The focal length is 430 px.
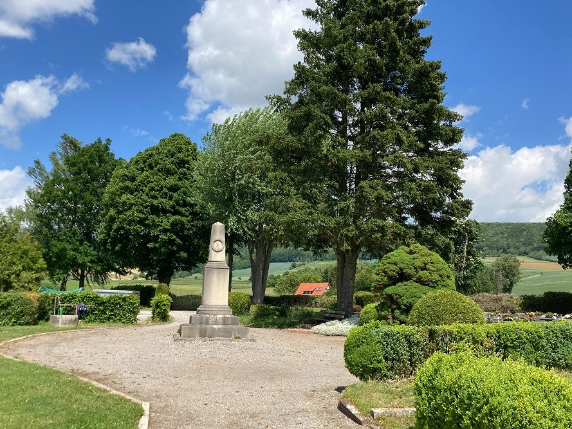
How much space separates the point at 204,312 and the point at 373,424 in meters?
11.8

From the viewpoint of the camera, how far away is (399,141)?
2053 cm

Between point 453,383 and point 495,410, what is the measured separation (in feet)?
2.17

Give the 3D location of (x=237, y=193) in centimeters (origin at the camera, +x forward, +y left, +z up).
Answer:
(2838, 319, 141)

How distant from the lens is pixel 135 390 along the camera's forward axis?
27.6ft

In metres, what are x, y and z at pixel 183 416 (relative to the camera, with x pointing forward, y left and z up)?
(6.87, 1.65, -3.24)

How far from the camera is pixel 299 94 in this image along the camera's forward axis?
23.5 metres

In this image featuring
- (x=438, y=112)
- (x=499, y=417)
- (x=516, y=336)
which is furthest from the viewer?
(x=438, y=112)

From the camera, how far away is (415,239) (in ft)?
67.5

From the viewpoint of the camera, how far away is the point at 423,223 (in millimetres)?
22703

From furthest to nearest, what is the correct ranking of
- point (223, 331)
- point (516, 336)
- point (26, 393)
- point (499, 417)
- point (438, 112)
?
point (438, 112) → point (223, 331) → point (516, 336) → point (26, 393) → point (499, 417)

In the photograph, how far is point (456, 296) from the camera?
33.4ft

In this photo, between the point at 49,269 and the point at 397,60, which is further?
the point at 49,269

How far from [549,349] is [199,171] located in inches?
1009

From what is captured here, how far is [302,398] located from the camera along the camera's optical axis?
816 centimetres

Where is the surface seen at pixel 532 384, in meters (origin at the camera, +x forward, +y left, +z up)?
(4.06, -2.30, -1.58)

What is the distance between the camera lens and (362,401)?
7.15 m

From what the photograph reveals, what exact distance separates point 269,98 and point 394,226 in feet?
32.9

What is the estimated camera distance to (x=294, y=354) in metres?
13.6

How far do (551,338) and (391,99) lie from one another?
549 inches

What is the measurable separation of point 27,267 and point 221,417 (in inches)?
825

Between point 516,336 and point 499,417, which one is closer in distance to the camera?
point 499,417

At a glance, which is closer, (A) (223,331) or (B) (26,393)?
(B) (26,393)
